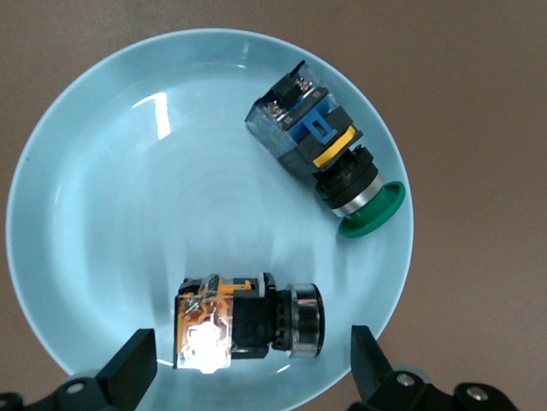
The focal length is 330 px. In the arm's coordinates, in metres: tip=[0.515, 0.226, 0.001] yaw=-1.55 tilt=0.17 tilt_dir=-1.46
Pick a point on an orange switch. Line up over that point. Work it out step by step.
Orange switch: pixel (249, 321)
Spot straight below the gripper: (255, 334)
Offset right in the image ≈ -0.004 m
Offset up in the image ≈ 0.013 m
Image right, in the arm's axes = (cos(yaw), sin(yaw)) = (cos(-1.55), sin(-1.55)) = (0.021, -1.000)
Image up, in the arm's axes = (-sin(yaw), cos(yaw)) = (1.000, 0.021)
Move = offset right × image right + offset up × image up = -0.004 × (0.021, -1.000) + 0.013 × (1.000, 0.021) = (0.013, 0.004) m
Goal = tip + move = (0.515, 0.226) + (0.013, 0.004) = (0.528, 0.230) m
Length of the move = √(0.013² + 0.004²) = 0.014 m
Lined up already (within 0.02 m)? 0.014 < 0.02, so yes
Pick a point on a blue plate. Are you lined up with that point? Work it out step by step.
Blue plate: pixel (103, 223)
Spot straight below the gripper: (255, 334)
Offset right in the image ≈ -0.071 m
Offset up in the image ≈ 0.056 m
Image right, in the arm's axes = (cos(yaw), sin(yaw)) = (cos(-1.55), sin(-1.55)) = (0.021, -1.000)
Image up, in the arm's axes = (-sin(yaw), cos(yaw)) = (1.000, 0.021)
Move = offset right × image right + offset up × image up = -0.071 × (0.021, -1.000) + 0.056 × (1.000, 0.021) = (0.055, 0.072) m
Goal = tip + move = (0.515, 0.226) + (0.055, 0.072) = (0.570, 0.298) m
Length of the move = √(0.055² + 0.072²) = 0.091 m
Lined up (within 0.02 m)? 0.091 ≥ 0.02, so no
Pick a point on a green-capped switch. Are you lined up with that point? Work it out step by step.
Green-capped switch: pixel (329, 154)
Spot straight below the gripper: (255, 334)
Offset right in the image ≈ 0.032 m
Offset up in the image ≈ 0.085 m
Image right, in the arm's axes = (cos(yaw), sin(yaw)) = (cos(-1.55), sin(-1.55)) = (0.021, -1.000)
Image up, in the arm's axes = (-sin(yaw), cos(yaw)) = (1.000, 0.021)
Move = offset right × image right + offset up × image up = 0.032 × (0.021, -1.000) + 0.085 × (1.000, 0.021) = (0.086, -0.030) m
Goal = tip + move = (0.515, 0.226) + (0.086, -0.030) = (0.601, 0.196) m
Length of the move = √(0.086² + (-0.030)²) = 0.091 m
Lined up (within 0.02 m)? 0.091 ≥ 0.02, so no
